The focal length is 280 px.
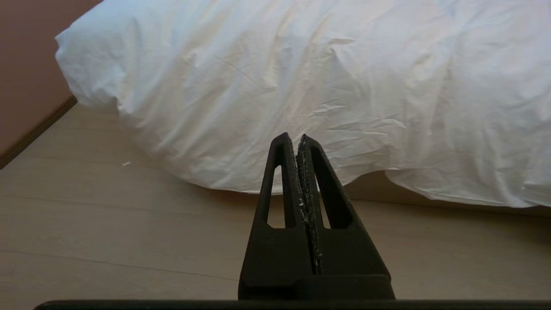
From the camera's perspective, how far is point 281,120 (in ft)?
2.056

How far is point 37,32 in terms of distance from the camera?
1.230m

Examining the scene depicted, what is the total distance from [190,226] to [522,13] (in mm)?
1034

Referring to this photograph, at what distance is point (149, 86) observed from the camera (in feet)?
2.116

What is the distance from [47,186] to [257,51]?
1012mm

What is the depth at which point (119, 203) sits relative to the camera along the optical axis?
1002 millimetres

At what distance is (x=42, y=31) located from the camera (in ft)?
4.110

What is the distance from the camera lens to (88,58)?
0.677m

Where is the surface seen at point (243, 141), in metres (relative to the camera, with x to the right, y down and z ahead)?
(-0.076, -0.034, 0.661)

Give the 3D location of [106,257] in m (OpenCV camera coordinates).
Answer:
(-0.524, 0.312, 0.857)

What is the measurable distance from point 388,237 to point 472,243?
10.11 inches

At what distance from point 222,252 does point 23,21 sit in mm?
1280

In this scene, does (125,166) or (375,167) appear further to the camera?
(125,166)

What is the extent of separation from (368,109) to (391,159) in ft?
0.446

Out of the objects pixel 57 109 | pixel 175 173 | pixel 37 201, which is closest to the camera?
pixel 175 173

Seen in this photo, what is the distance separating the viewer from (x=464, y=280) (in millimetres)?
793

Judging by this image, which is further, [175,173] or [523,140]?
[175,173]

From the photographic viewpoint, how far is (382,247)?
0.869m

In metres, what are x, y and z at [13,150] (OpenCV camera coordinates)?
(-1.103, -0.023, 1.169)

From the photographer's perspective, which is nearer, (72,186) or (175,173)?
(175,173)

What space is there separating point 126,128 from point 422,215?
94.7 centimetres

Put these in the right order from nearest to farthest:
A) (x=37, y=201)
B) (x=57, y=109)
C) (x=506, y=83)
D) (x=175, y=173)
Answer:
(x=506, y=83) < (x=175, y=173) < (x=37, y=201) < (x=57, y=109)

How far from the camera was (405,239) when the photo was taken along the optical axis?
2.916 feet
